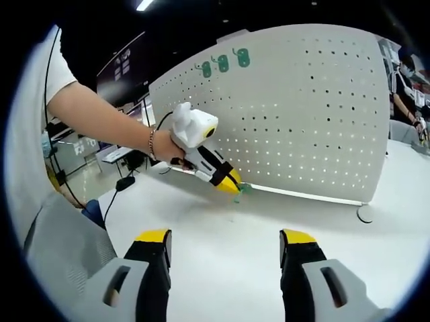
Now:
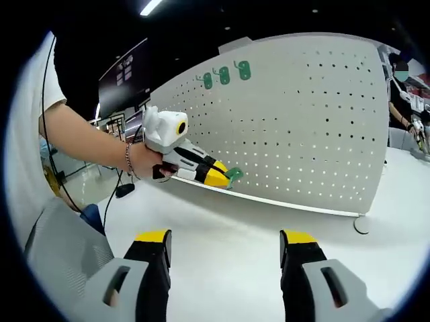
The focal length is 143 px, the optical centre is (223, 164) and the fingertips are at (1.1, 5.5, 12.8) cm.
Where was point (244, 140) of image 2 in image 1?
[245, 127]
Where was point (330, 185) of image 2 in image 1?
[333, 172]
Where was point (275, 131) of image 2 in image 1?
[276, 117]
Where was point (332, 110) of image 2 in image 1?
[332, 95]
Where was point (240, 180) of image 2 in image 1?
[241, 168]
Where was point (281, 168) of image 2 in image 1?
[282, 155]
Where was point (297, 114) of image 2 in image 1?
[297, 99]
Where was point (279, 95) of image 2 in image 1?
[278, 81]
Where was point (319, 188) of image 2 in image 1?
[321, 175]
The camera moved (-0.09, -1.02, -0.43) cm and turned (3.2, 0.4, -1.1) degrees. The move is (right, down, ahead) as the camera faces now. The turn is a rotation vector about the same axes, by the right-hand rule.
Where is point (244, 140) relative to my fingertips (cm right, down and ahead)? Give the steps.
Match in image 1: (245, 127)
Lens distortion: small
With the camera's turn undone = (245, 127) rotated by (-3.2, -0.4, 1.1) degrees = (244, 136)
Disparity in y = 136 - 140 = -4 px, too small to triangulate
Estimated depth: about 31.8 cm
Right of the camera: about 5.0 cm
Down from the camera: about -5.6 cm
Offset = (right, down, depth) - fingertips = (5.0, -5.6, 31.8) - (1.1, 5.5, 12.8) = (3.9, -11.1, 19.0) cm
Is that point where the fingertips would close? no
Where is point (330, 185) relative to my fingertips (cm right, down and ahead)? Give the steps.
Match in image 1: (333, 172)
Lens distortion: too large to triangulate
Estimated depth: about 23.1 cm
Right of the camera: about 22.3 cm
Down from the camera: about 4.3 cm
Offset = (right, down, depth) - fingertips = (22.3, 4.3, 23.1) - (1.1, 5.5, 12.8) = (21.2, -1.2, 10.3) cm
Is that point where the fingertips would close? no
